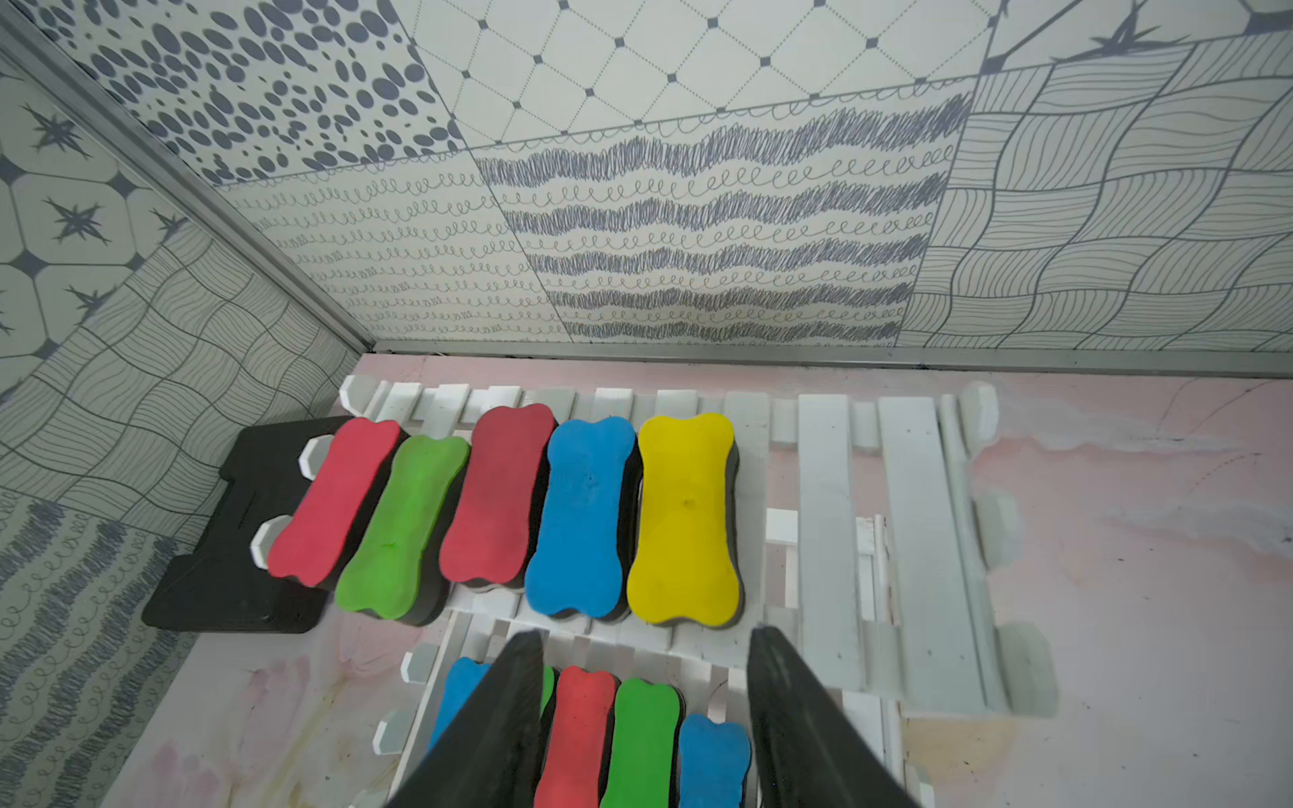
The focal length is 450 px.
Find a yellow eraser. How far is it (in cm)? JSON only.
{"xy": [684, 579], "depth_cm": 14.6}
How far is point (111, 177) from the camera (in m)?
0.492
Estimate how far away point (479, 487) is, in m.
0.185
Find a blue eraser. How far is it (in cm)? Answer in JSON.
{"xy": [581, 559], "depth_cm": 15.9}
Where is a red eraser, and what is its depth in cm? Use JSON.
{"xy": [487, 545], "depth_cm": 17.2}
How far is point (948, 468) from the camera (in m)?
0.164
